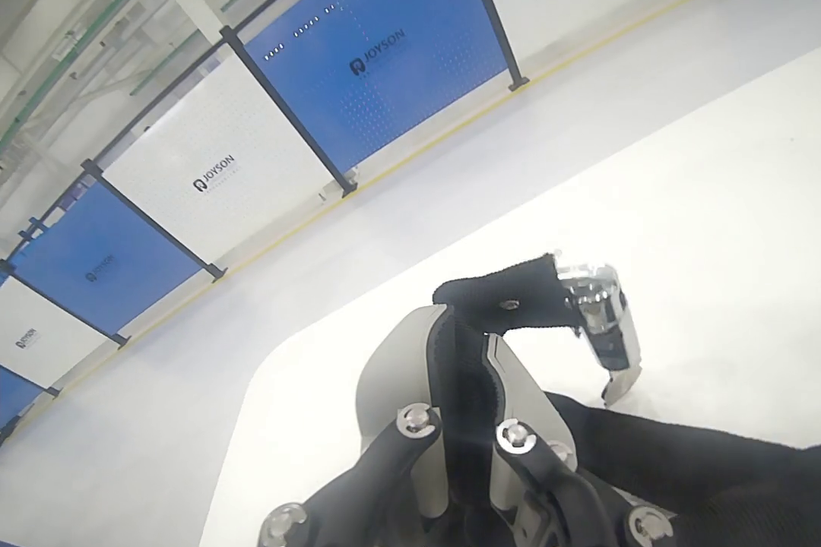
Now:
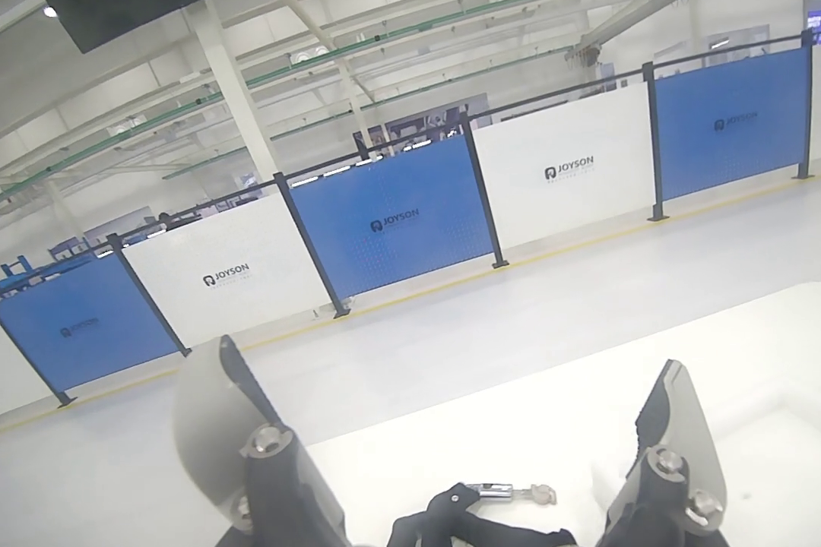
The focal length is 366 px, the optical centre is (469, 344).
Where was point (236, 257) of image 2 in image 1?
[216, 149]
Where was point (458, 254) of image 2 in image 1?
[464, 82]
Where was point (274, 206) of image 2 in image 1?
[234, 73]
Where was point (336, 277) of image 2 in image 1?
[330, 147]
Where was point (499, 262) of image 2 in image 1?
[516, 81]
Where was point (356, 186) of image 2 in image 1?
[321, 21]
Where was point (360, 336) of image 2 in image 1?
[374, 209]
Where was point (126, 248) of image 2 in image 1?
[105, 172]
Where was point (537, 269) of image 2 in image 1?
[567, 77]
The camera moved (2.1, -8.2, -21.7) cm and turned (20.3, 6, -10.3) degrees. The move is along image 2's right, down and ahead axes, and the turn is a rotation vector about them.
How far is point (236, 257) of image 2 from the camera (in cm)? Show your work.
In image 1: (216, 149)
Lens distortion: too large to triangulate
Depth by eye ~ 292.9 cm
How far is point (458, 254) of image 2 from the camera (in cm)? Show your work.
In image 1: (464, 82)
Lens distortion: too large to triangulate
Depth by eye ~ 327.2 cm
